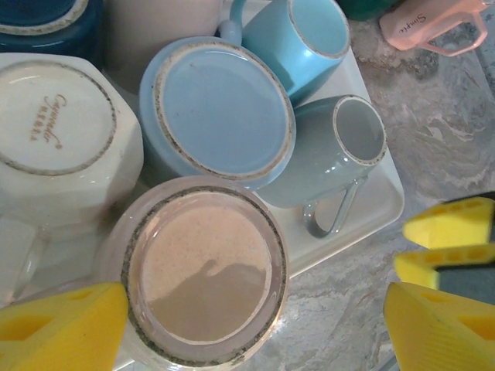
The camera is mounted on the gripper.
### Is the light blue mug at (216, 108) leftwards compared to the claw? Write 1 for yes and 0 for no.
1

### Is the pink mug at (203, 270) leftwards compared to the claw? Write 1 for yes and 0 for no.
1

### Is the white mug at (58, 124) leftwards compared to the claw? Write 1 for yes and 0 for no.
1

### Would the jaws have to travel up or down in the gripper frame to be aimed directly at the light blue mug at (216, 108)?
To aim directly at the light blue mug at (216, 108), the end effector must shift, in its own frame, up.

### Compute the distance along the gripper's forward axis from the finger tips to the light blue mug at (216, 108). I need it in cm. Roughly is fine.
The forward distance from the fingertips along the approach axis to the light blue mug at (216, 108) is 11 cm.

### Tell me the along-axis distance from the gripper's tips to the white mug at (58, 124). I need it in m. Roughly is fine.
Depth-wise, along the approach, the white mug at (58, 124) lies in front of the fingers by 0.05 m.

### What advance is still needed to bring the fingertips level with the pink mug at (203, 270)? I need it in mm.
Depth-wise, along the approach, the pink mug at (203, 270) lies in front of the fingers by 28 mm.

